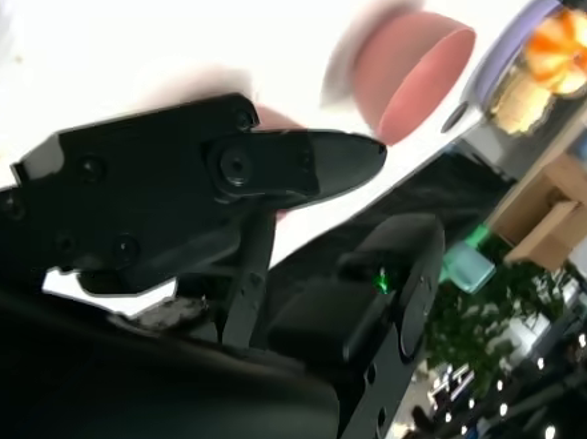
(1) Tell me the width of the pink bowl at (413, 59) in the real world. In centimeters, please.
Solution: about 9.5 centimeters
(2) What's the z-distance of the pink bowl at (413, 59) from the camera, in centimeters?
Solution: about 37.8 centimeters
